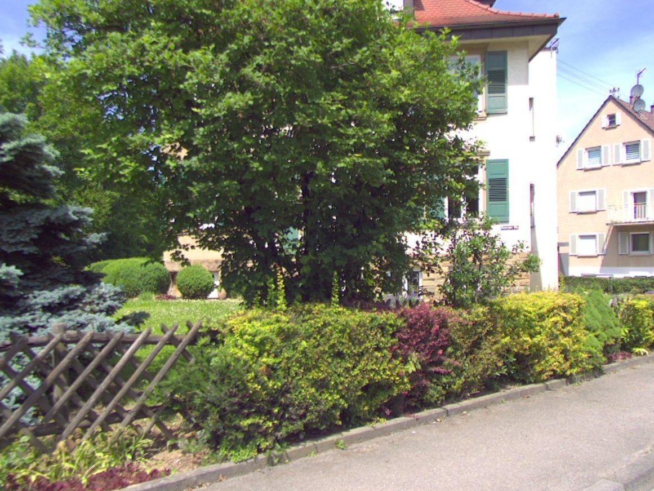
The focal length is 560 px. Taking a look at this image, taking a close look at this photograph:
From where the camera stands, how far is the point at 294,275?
535 centimetres

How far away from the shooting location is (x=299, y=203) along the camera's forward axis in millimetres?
4878

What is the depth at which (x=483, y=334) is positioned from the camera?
6062 millimetres

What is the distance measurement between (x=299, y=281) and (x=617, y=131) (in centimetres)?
3704

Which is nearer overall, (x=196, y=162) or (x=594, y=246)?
(x=196, y=162)

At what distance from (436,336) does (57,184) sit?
3.70 m

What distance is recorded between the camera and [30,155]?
177 inches

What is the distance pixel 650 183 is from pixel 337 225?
1402 inches

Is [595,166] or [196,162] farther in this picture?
[595,166]

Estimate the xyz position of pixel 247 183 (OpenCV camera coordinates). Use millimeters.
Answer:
(-623, -457, 4291)

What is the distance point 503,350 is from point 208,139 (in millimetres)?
4018

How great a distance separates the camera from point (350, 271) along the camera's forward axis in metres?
6.07

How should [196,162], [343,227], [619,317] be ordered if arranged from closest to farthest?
[196,162] < [343,227] < [619,317]

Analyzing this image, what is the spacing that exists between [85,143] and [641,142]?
3792 cm

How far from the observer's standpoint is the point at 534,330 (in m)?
6.06

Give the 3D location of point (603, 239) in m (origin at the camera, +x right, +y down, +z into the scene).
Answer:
(17.35, -0.34, 37.07)

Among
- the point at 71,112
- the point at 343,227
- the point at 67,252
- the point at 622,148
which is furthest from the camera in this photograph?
the point at 622,148

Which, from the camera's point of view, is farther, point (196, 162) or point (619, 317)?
point (619, 317)

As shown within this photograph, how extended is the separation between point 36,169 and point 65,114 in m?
1.36

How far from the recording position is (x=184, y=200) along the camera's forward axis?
4447mm

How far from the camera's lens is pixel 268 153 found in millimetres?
4062

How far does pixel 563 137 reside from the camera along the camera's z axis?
21.3m

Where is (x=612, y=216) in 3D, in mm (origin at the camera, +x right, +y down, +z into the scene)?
(17422, -1671, 36052)
